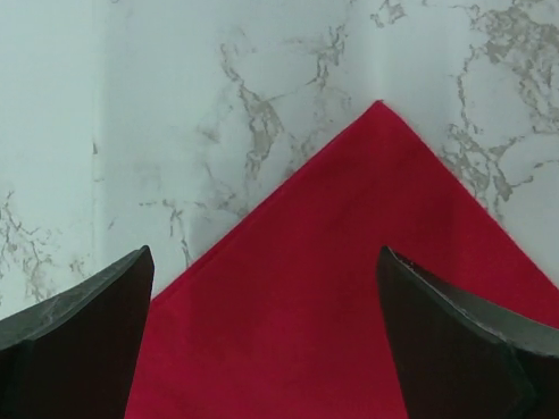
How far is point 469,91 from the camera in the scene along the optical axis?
0.160 meters

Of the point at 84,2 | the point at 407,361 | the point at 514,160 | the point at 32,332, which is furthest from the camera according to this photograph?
the point at 84,2

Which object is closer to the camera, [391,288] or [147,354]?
[391,288]

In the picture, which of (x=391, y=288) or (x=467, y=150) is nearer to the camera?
(x=391, y=288)

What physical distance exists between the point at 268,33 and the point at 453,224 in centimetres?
10.0

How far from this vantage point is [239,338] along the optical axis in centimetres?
17.0

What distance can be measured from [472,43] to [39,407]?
0.554 feet

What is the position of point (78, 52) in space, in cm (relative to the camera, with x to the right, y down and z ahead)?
(-8.5, -6.7, 18.4)

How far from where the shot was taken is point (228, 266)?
17.3 cm

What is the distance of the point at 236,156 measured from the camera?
17.4cm

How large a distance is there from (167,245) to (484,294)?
0.120 metres

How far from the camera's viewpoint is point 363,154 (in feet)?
0.543

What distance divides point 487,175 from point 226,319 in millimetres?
110

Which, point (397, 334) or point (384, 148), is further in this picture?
point (384, 148)

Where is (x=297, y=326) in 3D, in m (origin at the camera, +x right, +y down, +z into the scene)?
(0.007, 0.044, 0.167)

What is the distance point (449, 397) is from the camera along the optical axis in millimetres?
93

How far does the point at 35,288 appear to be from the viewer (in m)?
0.187

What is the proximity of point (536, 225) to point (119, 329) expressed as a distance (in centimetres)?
14.1

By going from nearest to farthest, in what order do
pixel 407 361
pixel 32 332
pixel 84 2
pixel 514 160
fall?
pixel 32 332, pixel 407 361, pixel 514 160, pixel 84 2

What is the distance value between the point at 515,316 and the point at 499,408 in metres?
0.024

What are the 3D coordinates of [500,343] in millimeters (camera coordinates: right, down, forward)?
(37, 22, 75)

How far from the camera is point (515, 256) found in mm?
157

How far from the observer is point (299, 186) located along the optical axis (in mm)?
169
